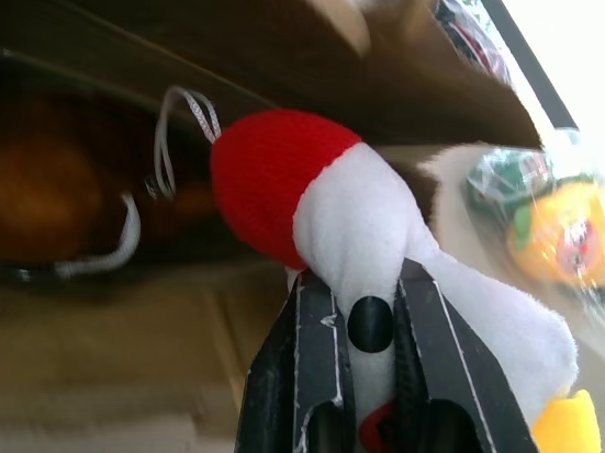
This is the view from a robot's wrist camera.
| the white plush toy at pixel (389, 235) depth (from camera) | 0.075 m. |
| distance camera to pixel (317, 154) | 0.087 m. |
| pixel (276, 412) observed depth | 0.059 m. |
| pixel (342, 301)/pixel (230, 199) closer to camera | Pixel (342, 301). |
